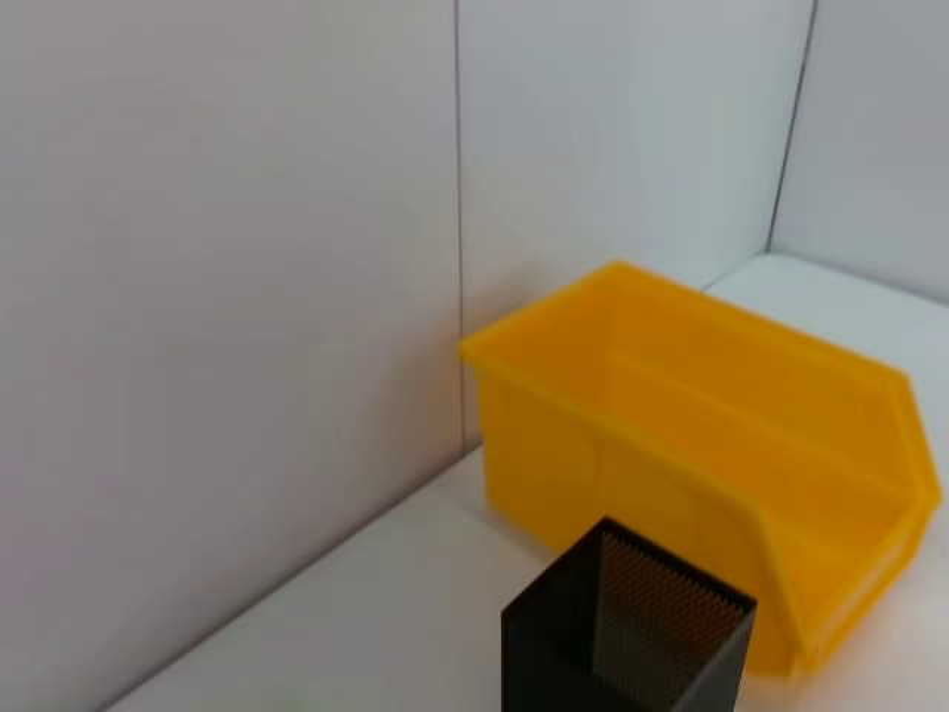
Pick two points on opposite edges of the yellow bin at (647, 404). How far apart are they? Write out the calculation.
Physical size ≈ 24.2 cm
Edge pixels: (501, 320), (902, 569)
Apparent size = √((902 - 501)² + (569 - 320)²) = 472 px
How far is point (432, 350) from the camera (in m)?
0.537
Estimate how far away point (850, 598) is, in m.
0.419
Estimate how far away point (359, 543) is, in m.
0.532
